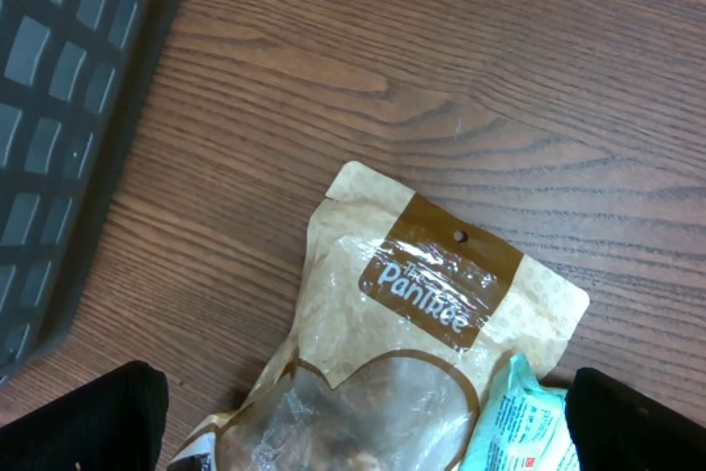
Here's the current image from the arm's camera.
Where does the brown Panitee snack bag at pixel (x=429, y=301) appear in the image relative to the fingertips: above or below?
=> above
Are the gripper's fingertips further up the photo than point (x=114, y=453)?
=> yes
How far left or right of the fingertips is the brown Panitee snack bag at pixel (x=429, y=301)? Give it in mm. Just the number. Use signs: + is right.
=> 36
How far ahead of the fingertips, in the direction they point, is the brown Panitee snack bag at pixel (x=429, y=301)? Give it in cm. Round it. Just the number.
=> 12
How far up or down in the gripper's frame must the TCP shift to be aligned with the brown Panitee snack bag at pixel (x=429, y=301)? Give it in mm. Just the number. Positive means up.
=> -57
